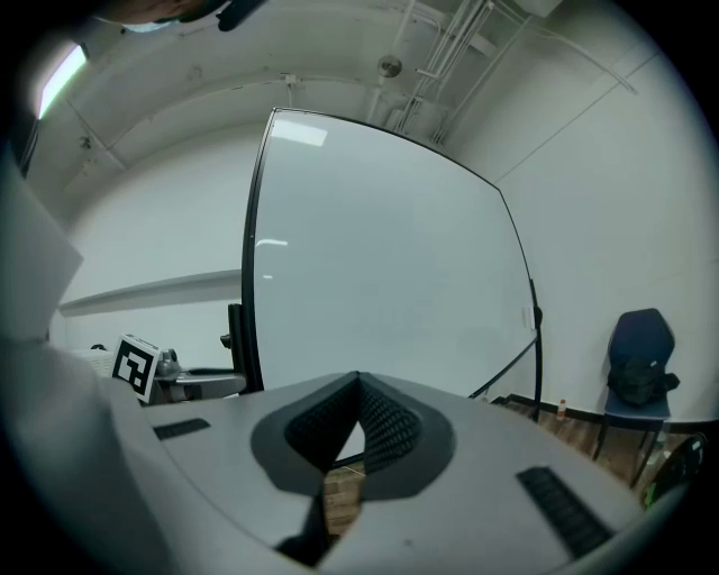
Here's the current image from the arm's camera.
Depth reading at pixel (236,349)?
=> ~21.7 centimetres
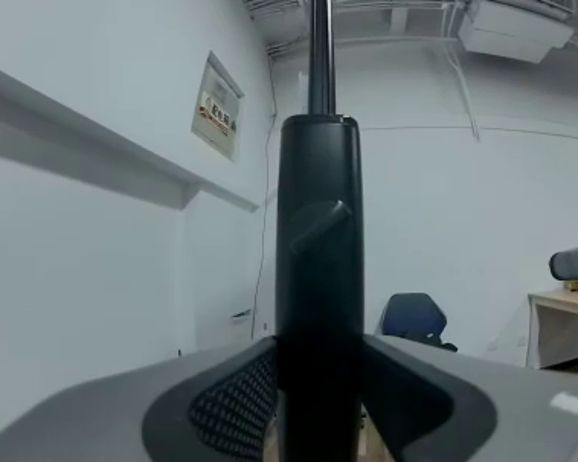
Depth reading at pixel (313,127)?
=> ~10.3 centimetres
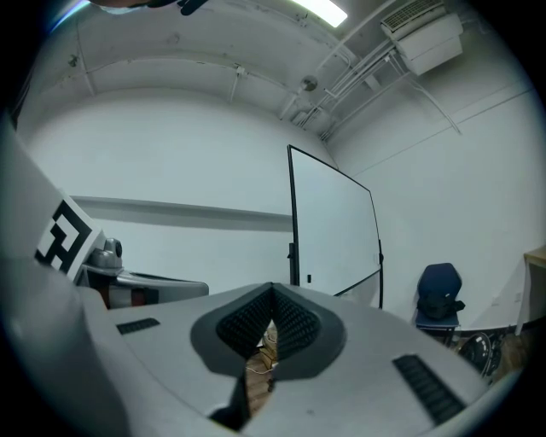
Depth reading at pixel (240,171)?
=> ~114.7 centimetres
